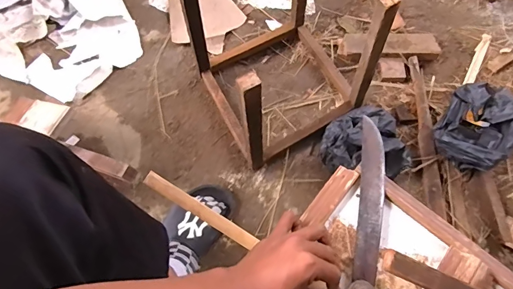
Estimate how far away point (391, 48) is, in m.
0.94
